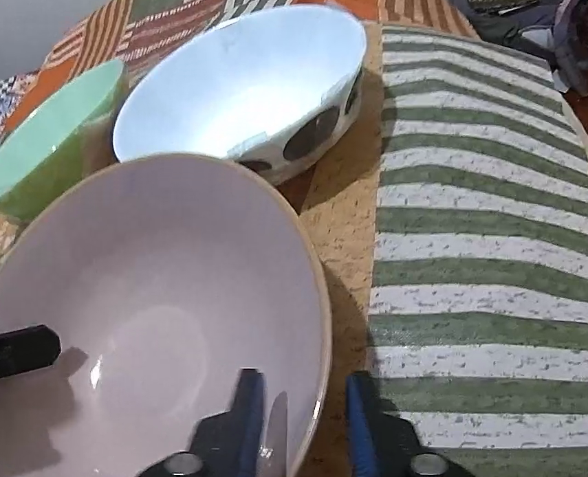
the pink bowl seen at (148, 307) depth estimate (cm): 18.3
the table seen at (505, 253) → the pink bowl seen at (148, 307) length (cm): 15.6
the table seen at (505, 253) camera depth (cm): 15.6
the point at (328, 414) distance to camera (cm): 13.6
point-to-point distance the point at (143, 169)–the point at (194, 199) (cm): 2.6
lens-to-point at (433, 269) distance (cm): 15.7
